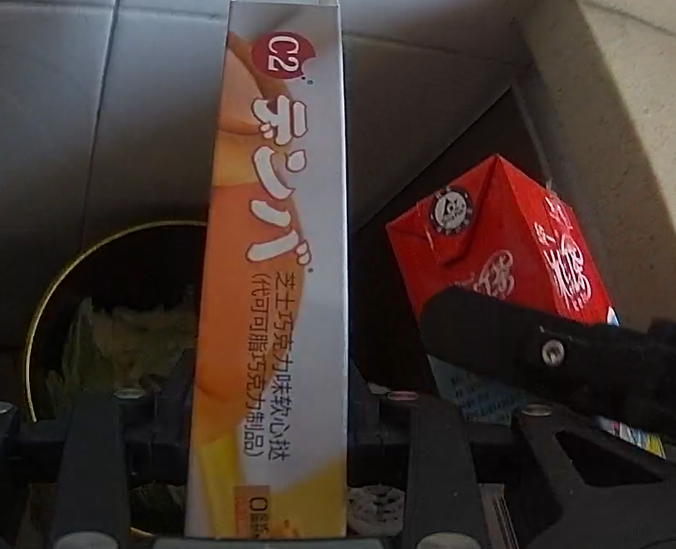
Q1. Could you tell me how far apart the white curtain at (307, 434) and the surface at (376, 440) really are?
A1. not in this picture

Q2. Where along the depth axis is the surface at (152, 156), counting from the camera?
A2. 355 mm

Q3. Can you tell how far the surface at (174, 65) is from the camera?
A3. 281 mm

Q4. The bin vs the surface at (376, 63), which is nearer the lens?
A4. the surface at (376, 63)

